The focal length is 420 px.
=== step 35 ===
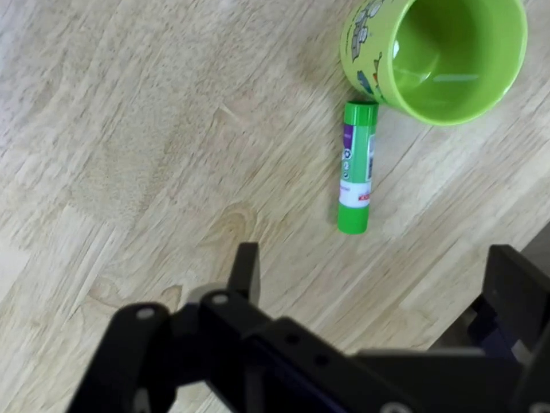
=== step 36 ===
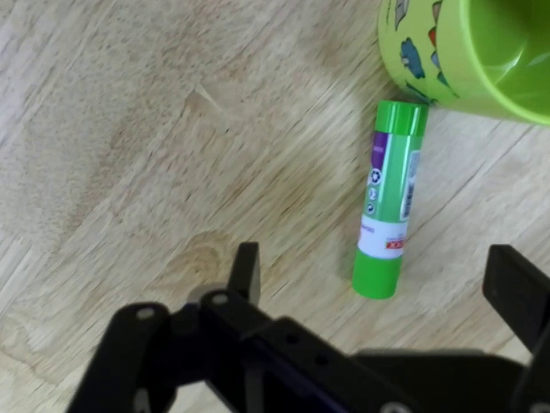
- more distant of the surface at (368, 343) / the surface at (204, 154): The surface at (368, 343)
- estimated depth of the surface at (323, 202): 24 centimetres
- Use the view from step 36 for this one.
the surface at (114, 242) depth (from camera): 24 centimetres
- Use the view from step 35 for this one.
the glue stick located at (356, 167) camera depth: 33 centimetres
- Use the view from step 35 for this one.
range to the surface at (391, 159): 36 centimetres
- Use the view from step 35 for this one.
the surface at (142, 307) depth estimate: 11 centimetres
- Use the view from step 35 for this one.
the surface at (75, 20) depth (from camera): 29 centimetres
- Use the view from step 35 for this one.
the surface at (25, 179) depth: 32 centimetres
